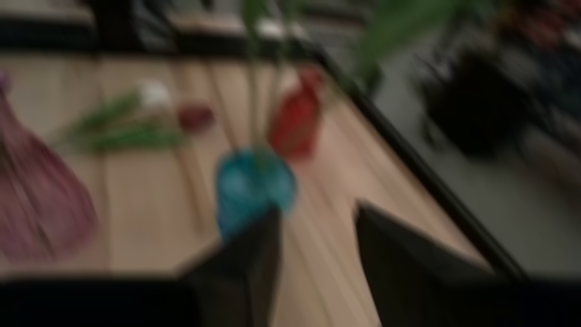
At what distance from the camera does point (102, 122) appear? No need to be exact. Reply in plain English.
Its depth is about 336 mm.
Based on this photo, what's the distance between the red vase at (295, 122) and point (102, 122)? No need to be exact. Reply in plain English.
Around 224 mm, point to point.
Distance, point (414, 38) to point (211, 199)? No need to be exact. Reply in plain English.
Just about 247 mm.
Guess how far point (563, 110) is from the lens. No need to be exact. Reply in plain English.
2057 mm.
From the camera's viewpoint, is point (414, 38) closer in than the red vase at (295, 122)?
yes
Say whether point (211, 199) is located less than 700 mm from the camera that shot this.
yes
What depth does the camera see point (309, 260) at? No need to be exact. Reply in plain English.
Depth: 289 mm.
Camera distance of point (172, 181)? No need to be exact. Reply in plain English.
Approximately 311 mm.
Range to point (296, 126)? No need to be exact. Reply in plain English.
Point (296, 126) sits about 352 mm away.
